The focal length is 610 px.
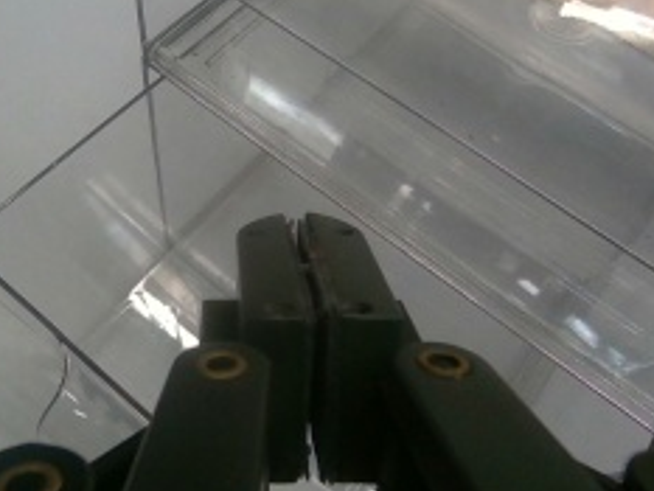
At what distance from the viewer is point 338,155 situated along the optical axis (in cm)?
28.8

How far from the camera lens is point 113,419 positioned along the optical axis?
21.6 cm

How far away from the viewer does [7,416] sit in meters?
0.21

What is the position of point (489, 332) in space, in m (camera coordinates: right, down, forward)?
(0.067, 0.036, 0.269)

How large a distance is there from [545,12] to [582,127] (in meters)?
0.07

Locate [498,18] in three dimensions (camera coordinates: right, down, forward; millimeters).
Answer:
(91, -124, 344)

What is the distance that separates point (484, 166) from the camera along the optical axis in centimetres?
30.1

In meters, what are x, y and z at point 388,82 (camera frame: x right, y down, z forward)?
(0.030, -0.082, 0.313)

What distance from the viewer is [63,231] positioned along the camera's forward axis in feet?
0.80

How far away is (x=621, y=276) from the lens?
289mm

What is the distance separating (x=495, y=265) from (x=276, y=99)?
0.415ft

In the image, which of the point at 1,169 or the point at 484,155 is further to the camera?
the point at 484,155

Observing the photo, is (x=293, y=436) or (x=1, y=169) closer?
(x=293, y=436)

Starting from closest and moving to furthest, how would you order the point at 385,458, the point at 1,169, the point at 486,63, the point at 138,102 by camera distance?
1. the point at 385,458
2. the point at 1,169
3. the point at 138,102
4. the point at 486,63

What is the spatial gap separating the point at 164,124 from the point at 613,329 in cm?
21.5

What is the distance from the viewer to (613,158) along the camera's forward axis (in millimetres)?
316

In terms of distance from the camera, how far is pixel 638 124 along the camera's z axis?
0.33 metres

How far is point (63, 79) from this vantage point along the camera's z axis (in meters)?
0.28

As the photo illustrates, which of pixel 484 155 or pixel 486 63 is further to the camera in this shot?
pixel 486 63

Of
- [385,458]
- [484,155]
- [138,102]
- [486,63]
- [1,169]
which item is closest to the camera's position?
[385,458]

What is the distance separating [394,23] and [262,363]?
0.29 meters

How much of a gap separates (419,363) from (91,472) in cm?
3.9

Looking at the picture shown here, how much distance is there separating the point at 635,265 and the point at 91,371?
23.9 cm
